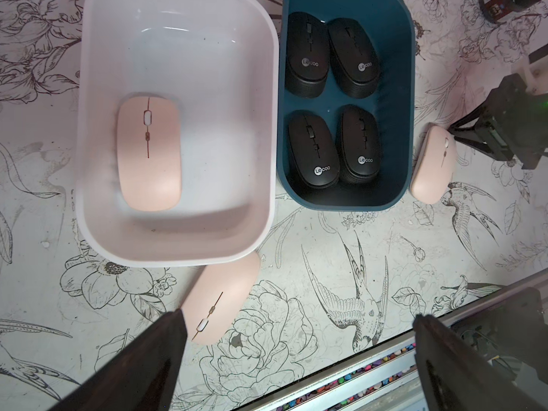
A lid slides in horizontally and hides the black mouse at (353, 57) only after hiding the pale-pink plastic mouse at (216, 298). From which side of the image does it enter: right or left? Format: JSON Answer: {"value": "left"}
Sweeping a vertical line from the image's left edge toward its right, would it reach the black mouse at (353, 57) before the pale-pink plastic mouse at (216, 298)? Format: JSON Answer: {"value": "no"}
